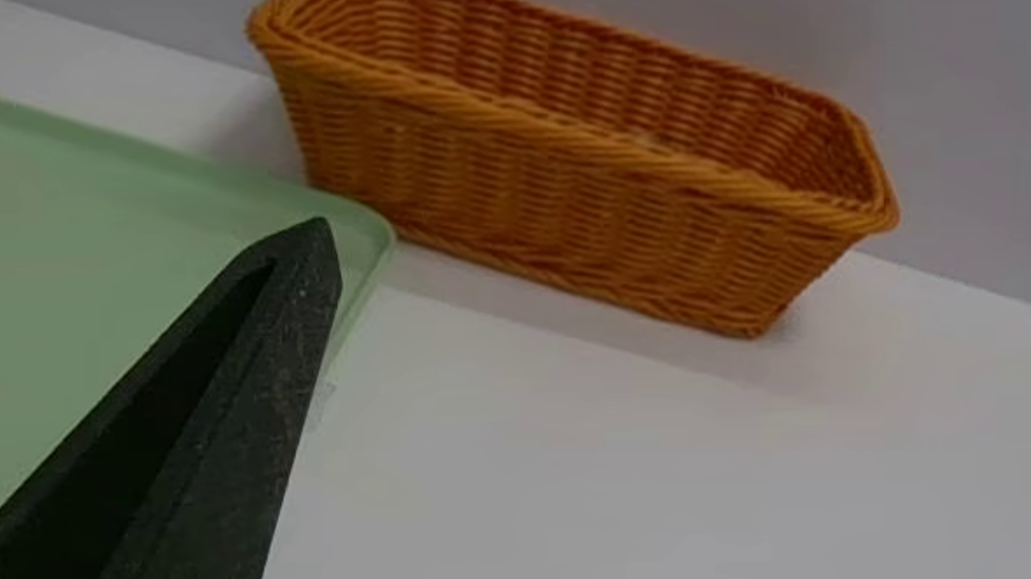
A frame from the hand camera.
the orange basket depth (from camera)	48.4 cm
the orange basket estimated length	26.3 cm
